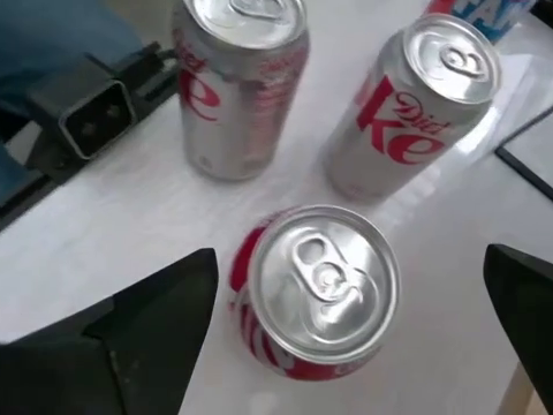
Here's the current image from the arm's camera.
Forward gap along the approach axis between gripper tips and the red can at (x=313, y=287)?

Still 0.6 in.

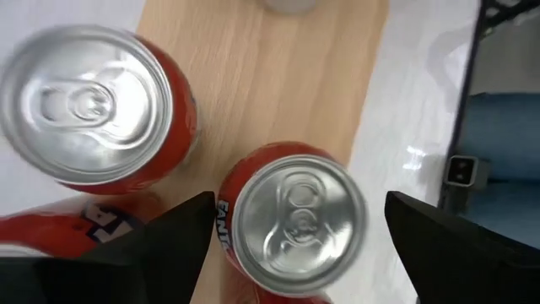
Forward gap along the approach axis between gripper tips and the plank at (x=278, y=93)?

Still 5.3 in.

